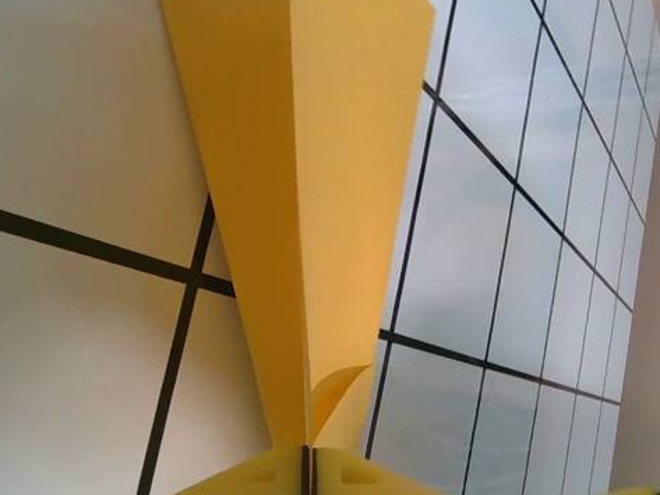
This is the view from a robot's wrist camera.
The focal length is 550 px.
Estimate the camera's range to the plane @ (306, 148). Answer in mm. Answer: Around 156 millimeters.
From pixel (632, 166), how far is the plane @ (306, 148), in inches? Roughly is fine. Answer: They're about 20 inches apart.
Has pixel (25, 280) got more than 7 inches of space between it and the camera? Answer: no
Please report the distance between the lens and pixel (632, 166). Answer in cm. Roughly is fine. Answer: I'd say 56 centimeters.
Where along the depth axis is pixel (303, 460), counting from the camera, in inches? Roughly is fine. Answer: Roughly 3 inches.
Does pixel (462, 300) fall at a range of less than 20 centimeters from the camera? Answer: no
